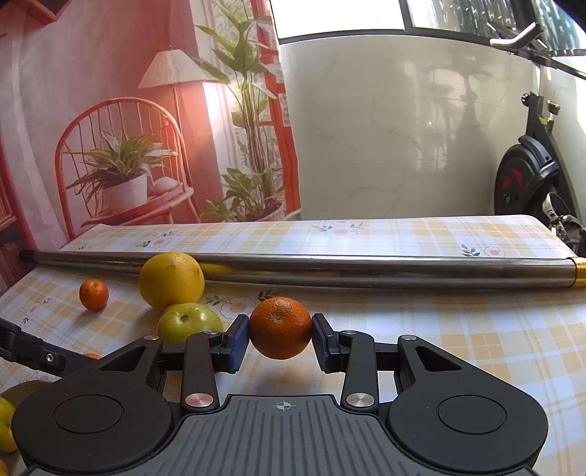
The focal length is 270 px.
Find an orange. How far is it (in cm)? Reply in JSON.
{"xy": [279, 324], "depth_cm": 13.3}
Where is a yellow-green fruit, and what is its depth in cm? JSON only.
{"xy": [171, 278], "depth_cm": 21.2}
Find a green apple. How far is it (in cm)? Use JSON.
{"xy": [182, 321], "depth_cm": 16.4}
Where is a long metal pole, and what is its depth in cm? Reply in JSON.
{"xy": [296, 270], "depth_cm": 23.3}
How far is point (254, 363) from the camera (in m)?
0.18
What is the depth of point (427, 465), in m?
0.03
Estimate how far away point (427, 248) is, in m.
0.27
